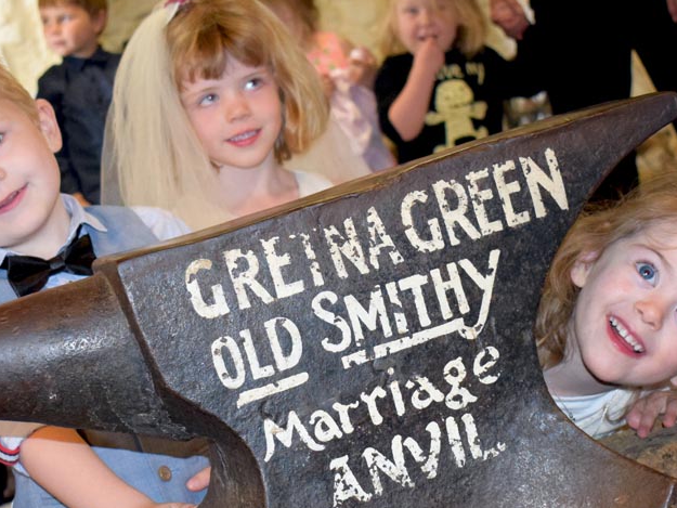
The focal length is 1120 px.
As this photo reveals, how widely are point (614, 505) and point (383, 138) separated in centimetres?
251

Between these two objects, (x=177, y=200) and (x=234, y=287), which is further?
(x=177, y=200)

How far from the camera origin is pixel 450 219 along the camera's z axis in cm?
135

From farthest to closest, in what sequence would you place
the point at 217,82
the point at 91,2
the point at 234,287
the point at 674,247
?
the point at 91,2 → the point at 217,82 → the point at 674,247 → the point at 234,287

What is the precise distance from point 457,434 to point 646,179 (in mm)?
671

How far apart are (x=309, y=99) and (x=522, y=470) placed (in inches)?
41.1

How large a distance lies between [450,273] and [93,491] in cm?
59

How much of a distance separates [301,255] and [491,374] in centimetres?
30

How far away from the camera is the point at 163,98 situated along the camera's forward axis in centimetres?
216

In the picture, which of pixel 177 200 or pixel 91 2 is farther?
pixel 91 2

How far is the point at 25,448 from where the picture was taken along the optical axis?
1578mm

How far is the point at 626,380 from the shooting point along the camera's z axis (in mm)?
1613

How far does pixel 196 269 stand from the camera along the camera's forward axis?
1242 mm

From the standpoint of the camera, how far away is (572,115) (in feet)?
4.68

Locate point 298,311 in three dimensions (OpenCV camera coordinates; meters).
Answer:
(-0.05, 0.07, 1.28)

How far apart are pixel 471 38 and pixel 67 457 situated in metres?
2.69

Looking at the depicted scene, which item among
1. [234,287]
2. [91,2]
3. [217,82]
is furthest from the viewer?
[91,2]

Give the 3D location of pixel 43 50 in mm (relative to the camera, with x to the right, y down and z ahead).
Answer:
(-1052, -728, 3953)

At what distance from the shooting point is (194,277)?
124 centimetres

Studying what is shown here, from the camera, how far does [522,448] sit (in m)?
1.41

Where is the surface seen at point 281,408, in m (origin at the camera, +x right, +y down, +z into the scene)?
(-0.07, 0.18, 1.29)

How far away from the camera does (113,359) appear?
1260mm

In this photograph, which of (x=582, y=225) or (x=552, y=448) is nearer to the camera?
(x=552, y=448)
